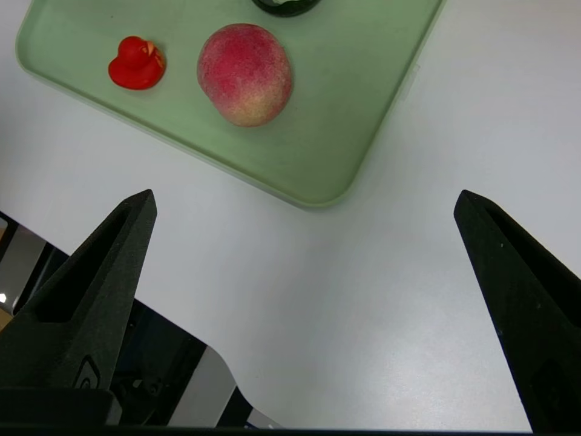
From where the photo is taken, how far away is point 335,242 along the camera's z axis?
0.319 meters

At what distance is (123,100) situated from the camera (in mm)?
370

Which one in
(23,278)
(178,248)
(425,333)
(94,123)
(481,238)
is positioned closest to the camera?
(481,238)

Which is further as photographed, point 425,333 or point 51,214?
point 51,214

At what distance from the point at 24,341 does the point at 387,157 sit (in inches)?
11.33

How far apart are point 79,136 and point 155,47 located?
0.119 m

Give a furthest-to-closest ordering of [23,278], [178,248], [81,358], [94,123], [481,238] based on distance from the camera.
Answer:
[23,278] → [94,123] → [178,248] → [481,238] → [81,358]

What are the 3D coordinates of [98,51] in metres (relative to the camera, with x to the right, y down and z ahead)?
(-0.192, -0.166, 0.381)

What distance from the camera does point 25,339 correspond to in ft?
0.219

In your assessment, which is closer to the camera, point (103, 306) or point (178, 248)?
point (103, 306)

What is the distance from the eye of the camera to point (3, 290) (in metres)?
0.496

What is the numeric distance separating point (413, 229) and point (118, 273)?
255mm

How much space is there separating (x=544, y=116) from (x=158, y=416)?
0.493 metres

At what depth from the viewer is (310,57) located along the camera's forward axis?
0.336 metres

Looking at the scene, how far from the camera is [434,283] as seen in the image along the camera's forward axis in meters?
0.301

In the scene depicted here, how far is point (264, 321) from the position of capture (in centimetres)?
32.4

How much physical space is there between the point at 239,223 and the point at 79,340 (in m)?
0.267

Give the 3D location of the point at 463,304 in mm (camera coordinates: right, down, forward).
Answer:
(127, 64, 295)

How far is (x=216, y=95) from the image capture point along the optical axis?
285 mm

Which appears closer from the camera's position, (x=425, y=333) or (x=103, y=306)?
(x=103, y=306)

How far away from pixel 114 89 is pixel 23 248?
10.80 inches

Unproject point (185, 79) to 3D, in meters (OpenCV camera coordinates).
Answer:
(-0.097, -0.128, 0.359)

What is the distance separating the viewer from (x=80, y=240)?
369mm
